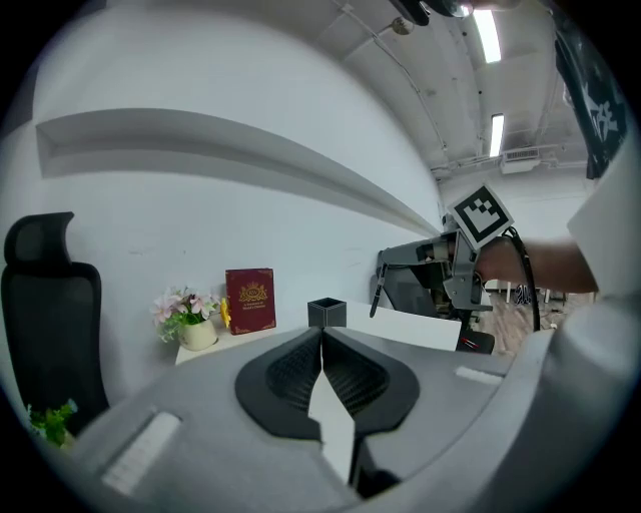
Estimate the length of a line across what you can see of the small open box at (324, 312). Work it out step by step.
Actual span ≈ 11.4 cm
Endpoints: (307, 312), (346, 312)
Apparent span = 346 - 307 = 39 px
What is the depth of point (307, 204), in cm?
75.4
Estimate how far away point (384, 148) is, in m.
1.11
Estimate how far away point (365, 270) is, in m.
1.08
